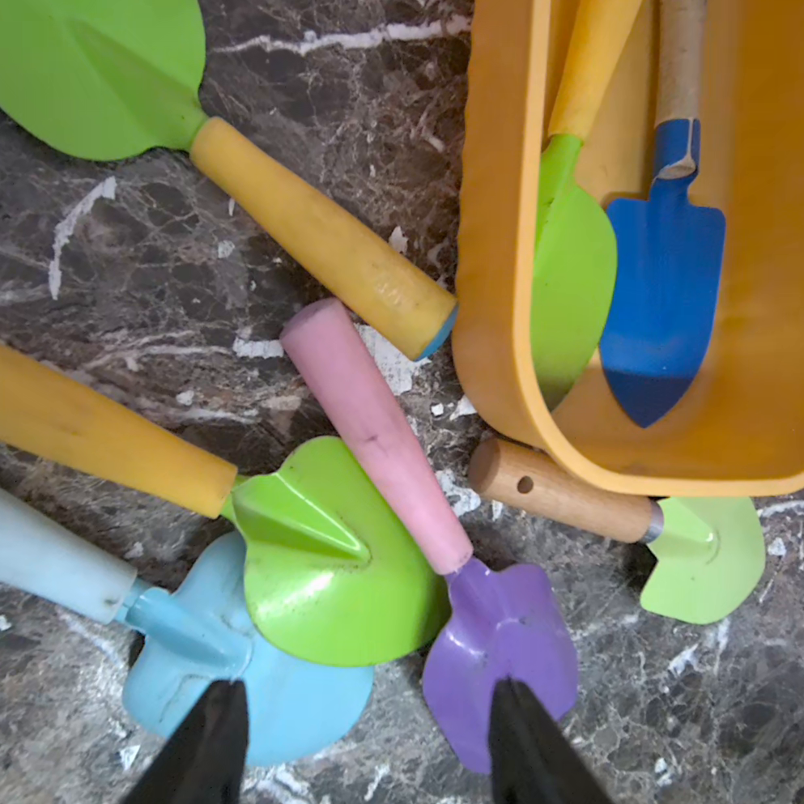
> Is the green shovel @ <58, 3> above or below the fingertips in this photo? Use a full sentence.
The green shovel @ <58, 3> appears above the fingertips in the photo.
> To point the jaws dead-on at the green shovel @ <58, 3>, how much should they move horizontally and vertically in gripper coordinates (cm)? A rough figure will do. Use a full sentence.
To center the green shovel @ <58, 3> on the tool axis, the gripper moves 9 centimetres left and 12 centimetres up.
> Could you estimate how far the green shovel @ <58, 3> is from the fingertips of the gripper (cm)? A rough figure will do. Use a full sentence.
From the end effector fingertips to the green shovel @ <58, 3> it is 20 centimetres.
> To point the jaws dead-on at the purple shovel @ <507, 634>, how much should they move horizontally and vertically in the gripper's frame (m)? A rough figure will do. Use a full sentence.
The sideways and vertical offset from the gripper's axis to the purple shovel @ <507, 634> is 0.05 metres right and 0.08 metres down.
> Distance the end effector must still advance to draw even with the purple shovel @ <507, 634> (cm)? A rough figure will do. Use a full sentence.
In the gripper's forward direction, the gap from the tips to the purple shovel @ <507, 634> measures 9 centimetres.
